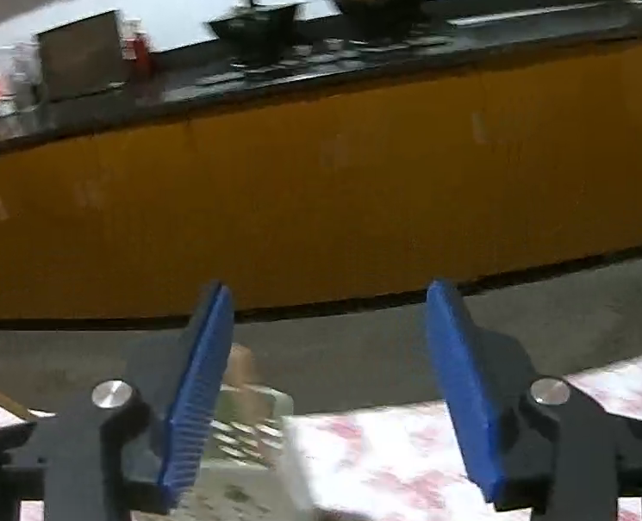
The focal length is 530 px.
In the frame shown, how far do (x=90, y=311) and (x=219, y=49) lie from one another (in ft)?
3.577

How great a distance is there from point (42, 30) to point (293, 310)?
1550 millimetres

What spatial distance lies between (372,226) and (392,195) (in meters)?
0.115

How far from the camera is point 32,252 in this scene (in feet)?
5.588

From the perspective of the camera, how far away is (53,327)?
192.9cm

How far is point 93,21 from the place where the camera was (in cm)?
179.7

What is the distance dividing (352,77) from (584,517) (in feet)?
4.472

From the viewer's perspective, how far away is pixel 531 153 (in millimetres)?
1390

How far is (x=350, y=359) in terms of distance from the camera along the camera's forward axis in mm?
1543

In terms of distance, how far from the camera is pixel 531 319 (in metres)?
1.477

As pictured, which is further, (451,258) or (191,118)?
(451,258)

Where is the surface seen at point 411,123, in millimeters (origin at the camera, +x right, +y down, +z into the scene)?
(244, -364, 1375)

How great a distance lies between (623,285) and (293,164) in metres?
1.091

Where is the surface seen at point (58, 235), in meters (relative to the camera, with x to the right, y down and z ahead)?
(-0.895, -0.056, 1.655)

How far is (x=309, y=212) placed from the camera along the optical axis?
1.531m

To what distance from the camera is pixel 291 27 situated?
1513mm

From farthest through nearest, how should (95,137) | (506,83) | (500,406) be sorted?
(95,137) > (506,83) > (500,406)

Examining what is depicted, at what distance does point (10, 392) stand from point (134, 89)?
1.162 metres

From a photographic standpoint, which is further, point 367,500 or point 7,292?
point 7,292

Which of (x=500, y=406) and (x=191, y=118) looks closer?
(x=500, y=406)

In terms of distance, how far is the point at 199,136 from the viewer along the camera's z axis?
4.726 ft

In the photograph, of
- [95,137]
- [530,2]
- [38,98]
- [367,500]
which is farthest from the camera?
[38,98]

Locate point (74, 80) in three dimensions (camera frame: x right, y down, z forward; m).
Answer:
(-1.007, -0.691, 1.888)
